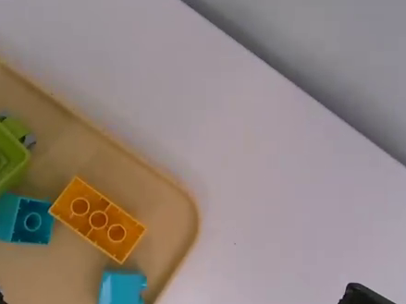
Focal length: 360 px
Please tell me how long the orange block at pixel column 98, row 220 is.

6.5 cm

Depth reading at the orange block at pixel column 98, row 220?

26.2 cm

Width of the orange block at pixel column 98, row 220 please.

3.3 cm

